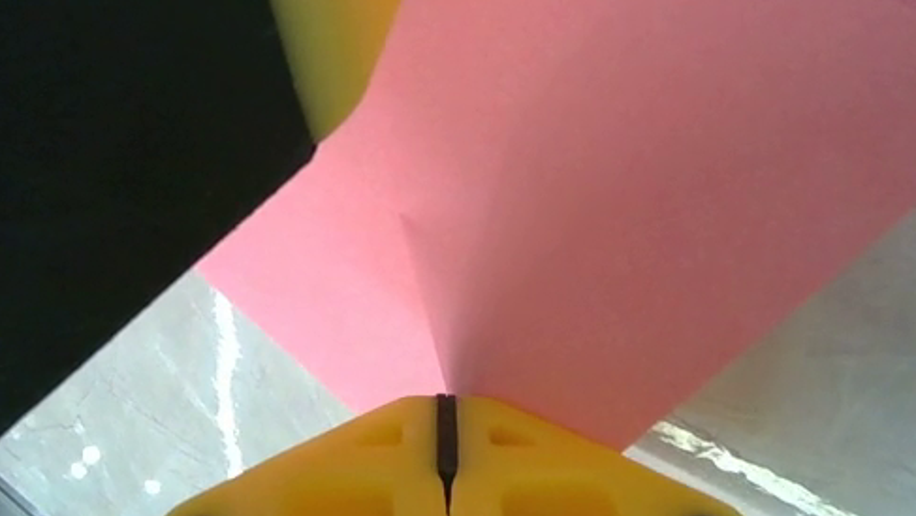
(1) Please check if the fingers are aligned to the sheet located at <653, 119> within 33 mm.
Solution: no
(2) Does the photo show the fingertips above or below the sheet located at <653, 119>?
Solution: below
